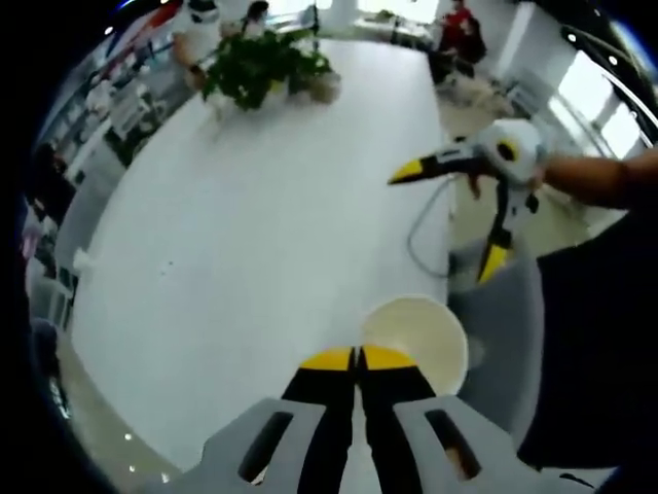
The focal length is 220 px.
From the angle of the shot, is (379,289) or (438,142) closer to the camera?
(379,289)

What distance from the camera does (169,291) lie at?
35.6 cm

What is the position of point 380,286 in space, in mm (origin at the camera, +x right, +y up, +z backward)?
(53, -61, -396)

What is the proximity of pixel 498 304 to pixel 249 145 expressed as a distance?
28.69 inches

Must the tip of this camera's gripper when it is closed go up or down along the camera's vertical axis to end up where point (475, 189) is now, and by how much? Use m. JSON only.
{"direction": "up", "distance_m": 0.147}

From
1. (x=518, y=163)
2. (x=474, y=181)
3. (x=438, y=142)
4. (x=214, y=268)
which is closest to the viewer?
(x=518, y=163)

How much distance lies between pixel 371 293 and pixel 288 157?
1.285ft

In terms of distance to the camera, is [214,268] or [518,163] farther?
[214,268]

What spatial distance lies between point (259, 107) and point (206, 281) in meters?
0.527

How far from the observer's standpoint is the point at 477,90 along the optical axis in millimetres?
2067

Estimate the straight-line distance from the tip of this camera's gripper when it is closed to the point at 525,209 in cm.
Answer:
25.4

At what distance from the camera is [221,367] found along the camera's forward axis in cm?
31.5

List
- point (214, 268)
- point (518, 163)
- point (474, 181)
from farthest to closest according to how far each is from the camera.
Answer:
1. point (214, 268)
2. point (474, 181)
3. point (518, 163)

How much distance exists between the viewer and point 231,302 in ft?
1.197

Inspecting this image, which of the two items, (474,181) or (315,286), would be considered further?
(315,286)

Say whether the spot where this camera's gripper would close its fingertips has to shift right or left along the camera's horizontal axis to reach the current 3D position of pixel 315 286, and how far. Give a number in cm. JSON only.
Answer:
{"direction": "left", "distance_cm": 6.4}

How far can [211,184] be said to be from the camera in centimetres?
46.6

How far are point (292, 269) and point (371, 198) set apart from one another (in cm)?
22.7

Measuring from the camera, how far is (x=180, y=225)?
41.7cm

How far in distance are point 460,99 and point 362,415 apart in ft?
11.053

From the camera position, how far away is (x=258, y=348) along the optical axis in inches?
13.32

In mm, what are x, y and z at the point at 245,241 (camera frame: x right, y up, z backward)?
(-221, 25, -413)

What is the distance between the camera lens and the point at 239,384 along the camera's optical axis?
30.7 centimetres

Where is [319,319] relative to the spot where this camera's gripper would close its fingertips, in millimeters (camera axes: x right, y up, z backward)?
(-55, -65, -243)

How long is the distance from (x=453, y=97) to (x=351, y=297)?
3127mm

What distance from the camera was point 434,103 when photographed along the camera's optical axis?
680mm

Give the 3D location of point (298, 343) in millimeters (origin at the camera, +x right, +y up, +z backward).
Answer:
(-92, -155, -349)
